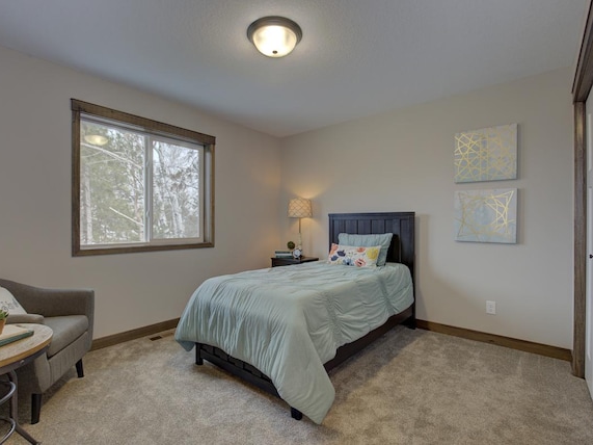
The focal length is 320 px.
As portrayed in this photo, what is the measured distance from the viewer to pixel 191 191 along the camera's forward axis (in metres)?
3.76

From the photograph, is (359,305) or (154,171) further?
(154,171)

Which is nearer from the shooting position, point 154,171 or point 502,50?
point 502,50

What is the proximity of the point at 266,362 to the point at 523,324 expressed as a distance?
248cm

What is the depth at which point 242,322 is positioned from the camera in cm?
210

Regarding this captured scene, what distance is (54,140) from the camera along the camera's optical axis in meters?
2.58

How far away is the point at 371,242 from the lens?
11.7ft

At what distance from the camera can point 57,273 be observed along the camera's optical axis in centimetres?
260

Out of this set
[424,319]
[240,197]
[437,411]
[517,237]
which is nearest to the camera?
[437,411]

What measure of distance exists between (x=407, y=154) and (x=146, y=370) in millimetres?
3311

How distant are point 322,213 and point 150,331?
2518 millimetres

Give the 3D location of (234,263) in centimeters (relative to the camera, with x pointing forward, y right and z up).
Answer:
(414, -83, -54)

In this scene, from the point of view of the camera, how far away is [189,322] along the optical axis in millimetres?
2455

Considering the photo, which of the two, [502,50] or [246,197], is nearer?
[502,50]

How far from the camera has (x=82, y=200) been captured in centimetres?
281

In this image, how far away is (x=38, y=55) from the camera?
2.45 metres

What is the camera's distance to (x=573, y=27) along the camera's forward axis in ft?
7.21

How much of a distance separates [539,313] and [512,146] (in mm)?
1517

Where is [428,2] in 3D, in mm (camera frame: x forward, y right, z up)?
(1922, 785, 1314)

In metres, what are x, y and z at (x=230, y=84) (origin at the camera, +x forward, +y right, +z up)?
(2.98, -0.64, 1.31)

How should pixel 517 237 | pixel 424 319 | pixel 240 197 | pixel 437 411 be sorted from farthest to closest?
pixel 240 197, pixel 424 319, pixel 517 237, pixel 437 411

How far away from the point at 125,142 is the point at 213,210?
121cm

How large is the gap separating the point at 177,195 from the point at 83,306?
162 centimetres
